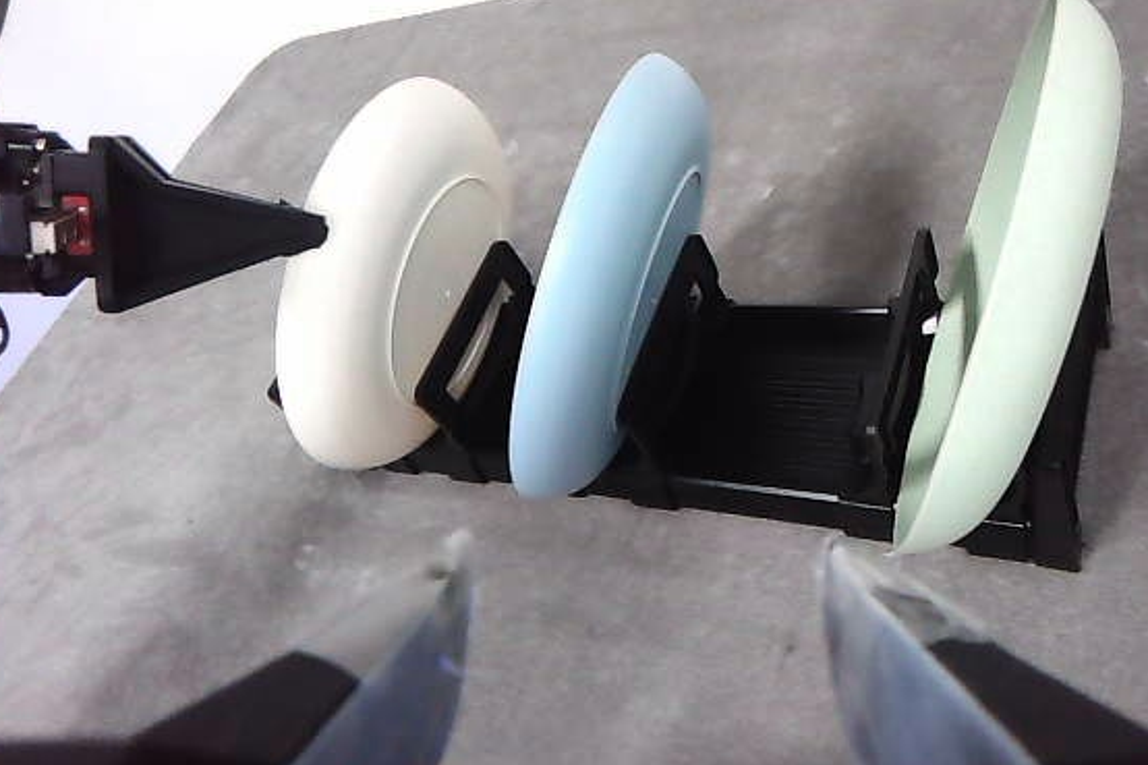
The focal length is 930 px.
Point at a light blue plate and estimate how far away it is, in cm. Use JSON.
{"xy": [630, 206], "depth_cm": 32.5}
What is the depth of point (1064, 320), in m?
0.255
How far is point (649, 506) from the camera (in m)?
0.458
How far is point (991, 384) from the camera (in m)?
0.253
